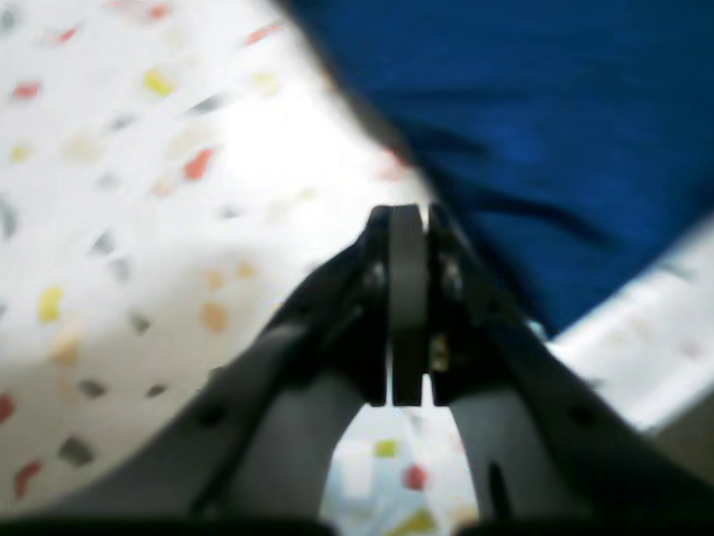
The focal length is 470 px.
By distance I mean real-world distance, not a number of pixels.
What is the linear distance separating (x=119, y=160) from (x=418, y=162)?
0.10 m

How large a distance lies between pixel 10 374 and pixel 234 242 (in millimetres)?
80

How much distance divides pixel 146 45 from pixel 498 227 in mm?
140

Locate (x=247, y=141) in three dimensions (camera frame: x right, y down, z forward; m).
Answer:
(-0.038, -0.045, 0.170)

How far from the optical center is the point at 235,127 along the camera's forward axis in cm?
17.0

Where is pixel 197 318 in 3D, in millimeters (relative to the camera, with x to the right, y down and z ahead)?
(-53, 17, 164)

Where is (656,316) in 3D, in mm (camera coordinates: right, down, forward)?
(116, 19, 171)

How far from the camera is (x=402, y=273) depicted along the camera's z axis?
3.75 inches

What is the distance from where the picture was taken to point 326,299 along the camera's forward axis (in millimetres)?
90

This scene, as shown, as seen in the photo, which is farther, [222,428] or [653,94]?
[653,94]

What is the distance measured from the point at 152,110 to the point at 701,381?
0.739 feet

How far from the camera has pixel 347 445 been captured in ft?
0.53

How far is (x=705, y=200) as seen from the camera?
17.5cm

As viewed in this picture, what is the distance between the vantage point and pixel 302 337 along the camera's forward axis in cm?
8.1

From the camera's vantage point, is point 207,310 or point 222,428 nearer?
point 222,428

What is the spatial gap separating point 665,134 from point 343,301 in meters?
0.16

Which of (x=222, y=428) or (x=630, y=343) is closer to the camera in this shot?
(x=222, y=428)

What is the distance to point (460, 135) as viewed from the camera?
173mm

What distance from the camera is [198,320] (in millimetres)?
164

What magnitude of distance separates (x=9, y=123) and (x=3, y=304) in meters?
0.06

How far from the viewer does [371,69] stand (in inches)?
6.81
